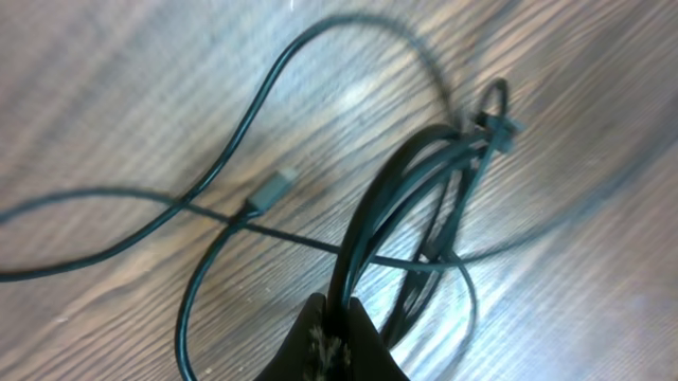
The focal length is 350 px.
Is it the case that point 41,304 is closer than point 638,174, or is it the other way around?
point 41,304

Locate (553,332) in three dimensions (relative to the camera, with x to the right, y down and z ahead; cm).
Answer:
(15.7, 10.5, 25.1)

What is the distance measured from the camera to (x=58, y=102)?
0.18 metres

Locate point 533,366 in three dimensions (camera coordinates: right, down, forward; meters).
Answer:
(0.144, 0.131, 0.253)

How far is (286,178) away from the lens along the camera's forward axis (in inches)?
7.98

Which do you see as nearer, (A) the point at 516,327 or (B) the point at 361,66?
(B) the point at 361,66

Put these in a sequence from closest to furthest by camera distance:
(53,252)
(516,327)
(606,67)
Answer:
(53,252), (606,67), (516,327)

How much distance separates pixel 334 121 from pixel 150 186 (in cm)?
11.0

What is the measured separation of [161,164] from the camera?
7.52 inches

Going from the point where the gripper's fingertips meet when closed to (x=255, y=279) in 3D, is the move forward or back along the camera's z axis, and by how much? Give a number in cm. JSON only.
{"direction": "forward", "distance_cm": 11.5}

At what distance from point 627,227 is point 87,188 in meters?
0.35

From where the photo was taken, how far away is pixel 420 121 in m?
0.21

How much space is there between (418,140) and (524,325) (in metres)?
0.16

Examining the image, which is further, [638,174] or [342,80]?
[638,174]

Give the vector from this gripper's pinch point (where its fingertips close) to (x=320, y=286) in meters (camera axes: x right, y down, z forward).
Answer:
(-0.011, 0.027, 0.122)

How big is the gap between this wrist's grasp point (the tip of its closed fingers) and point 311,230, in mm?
117

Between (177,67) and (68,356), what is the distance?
0.593 ft

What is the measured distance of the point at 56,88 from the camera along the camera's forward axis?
0.581ft

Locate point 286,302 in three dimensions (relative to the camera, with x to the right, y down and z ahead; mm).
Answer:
(-34, 70, 216)

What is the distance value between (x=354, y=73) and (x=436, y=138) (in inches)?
2.48

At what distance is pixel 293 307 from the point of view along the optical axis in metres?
0.22

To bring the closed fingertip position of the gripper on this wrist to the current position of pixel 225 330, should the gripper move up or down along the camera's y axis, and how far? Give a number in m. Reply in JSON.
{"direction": "down", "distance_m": 0.053}

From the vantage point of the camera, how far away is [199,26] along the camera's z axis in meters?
0.18

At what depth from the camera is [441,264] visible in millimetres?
228

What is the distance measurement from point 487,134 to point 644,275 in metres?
0.17

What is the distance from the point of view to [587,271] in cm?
24.6

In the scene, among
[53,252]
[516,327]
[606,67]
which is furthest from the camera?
[516,327]
